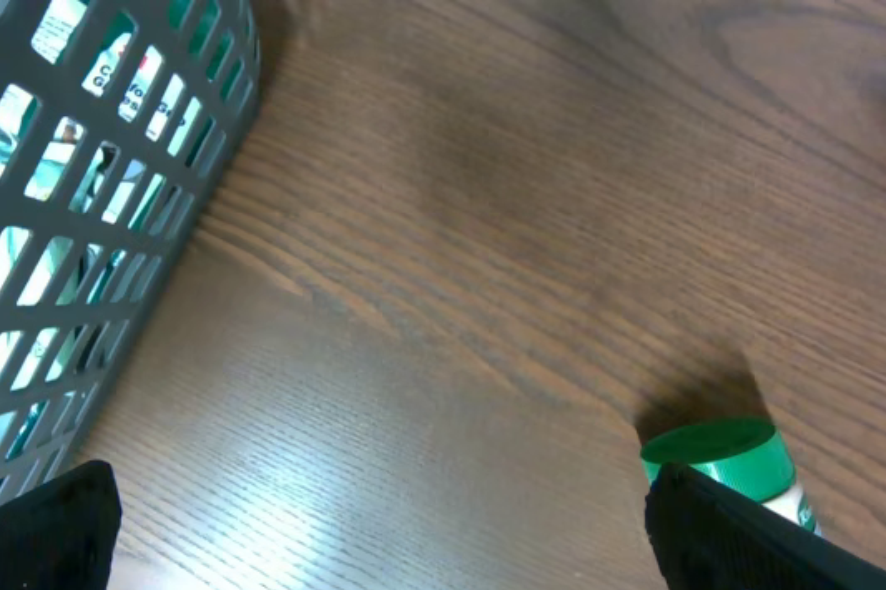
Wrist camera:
Where does the grey basket @ [59, 193] sit, left or right, with respect to the gripper?
(A) right (B) left
(B) left
Camera distance of the grey basket @ [59, 193]?
(A) 39.0 cm (B) 17.9 cm
(B) 17.9 cm
